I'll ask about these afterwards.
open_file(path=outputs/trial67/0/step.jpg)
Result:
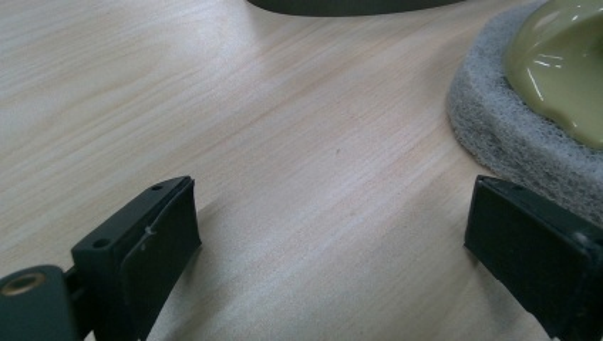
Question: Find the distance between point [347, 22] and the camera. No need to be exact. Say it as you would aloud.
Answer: Fifteen centimetres

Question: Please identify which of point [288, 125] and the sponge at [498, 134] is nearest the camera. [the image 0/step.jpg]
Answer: The sponge at [498, 134]

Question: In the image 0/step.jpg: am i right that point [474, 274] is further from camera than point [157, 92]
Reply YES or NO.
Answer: NO

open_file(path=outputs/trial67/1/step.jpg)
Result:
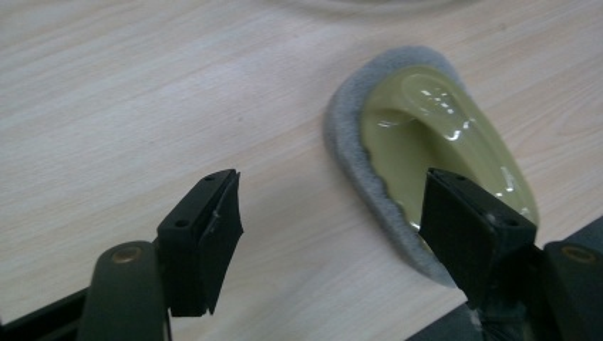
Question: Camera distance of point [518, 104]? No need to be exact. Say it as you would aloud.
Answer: Twenty centimetres

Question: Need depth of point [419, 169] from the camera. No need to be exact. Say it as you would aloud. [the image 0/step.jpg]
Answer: Eleven centimetres

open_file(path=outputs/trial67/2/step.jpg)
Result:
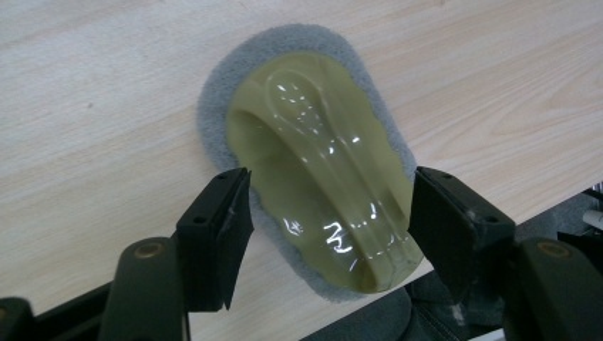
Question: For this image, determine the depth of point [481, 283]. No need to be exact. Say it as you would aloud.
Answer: Seven centimetres

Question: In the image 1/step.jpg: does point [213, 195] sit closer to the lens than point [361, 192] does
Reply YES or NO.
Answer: YES

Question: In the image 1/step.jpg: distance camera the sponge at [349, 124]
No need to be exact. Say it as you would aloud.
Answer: Fifteen centimetres

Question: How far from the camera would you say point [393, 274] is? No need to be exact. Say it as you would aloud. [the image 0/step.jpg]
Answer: Ten centimetres

